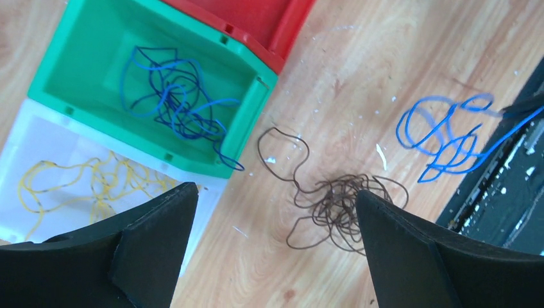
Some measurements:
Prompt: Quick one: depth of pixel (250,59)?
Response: Roughly 251 mm.

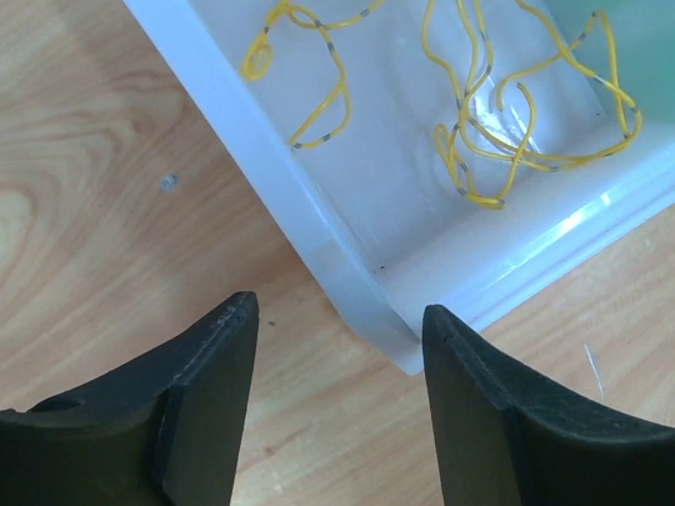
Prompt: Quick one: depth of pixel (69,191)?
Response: Roughly 186 mm.

